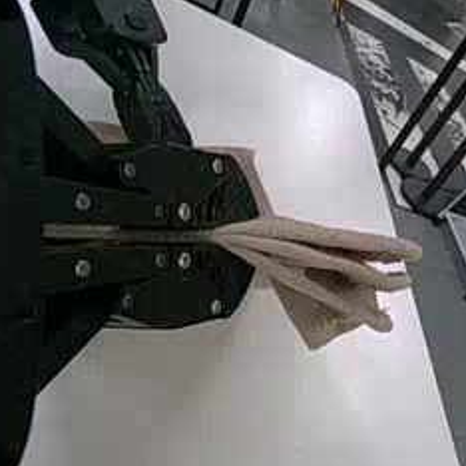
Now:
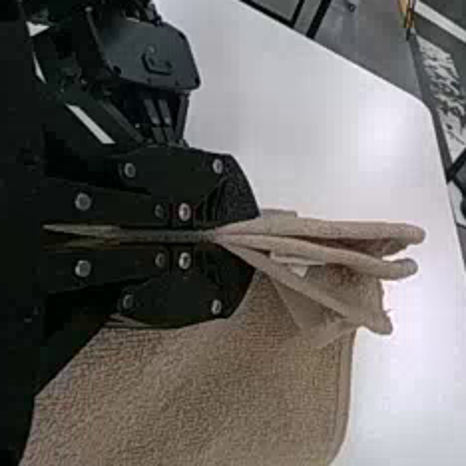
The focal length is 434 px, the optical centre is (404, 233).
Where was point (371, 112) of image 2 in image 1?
[302, 95]
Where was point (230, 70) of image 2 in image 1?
[162, 58]
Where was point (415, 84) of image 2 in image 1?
[348, 72]
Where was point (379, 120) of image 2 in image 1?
[310, 102]
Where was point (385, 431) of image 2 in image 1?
[331, 355]
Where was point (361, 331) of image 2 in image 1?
hidden
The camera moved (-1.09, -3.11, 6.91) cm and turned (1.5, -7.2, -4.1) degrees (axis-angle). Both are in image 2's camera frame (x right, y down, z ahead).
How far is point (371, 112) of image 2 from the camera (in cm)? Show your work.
Match in image 1: (302, 95)
Lens distortion: small
With the camera's turn undone = (302, 95) rotated by (-1.5, 7.2, 4.1) degrees = (368, 105)
Disparity in y = 105 - 112 = -7 px, too small to triangulate
Depth ≈ 65.1 cm
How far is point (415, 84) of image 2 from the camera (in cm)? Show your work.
Match in image 1: (348, 72)
Lens distortion: small
With the camera's turn undone = (348, 72) rotated by (-1.5, 7.2, 4.1) degrees = (414, 84)
Disparity in x = 414 - 415 = -1 px, too small to triangulate
Depth ≈ 328.7 cm
